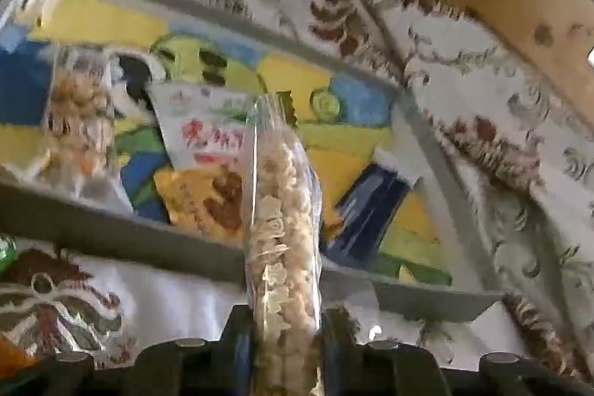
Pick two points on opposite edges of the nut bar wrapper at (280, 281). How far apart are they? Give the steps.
Real size ≈ 1.9 cm
Opposite edges: (248, 281), (318, 281)
Apparent size = 318 - 248 = 70 px
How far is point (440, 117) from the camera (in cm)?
57.2
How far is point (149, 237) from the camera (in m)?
0.242
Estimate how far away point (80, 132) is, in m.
0.243
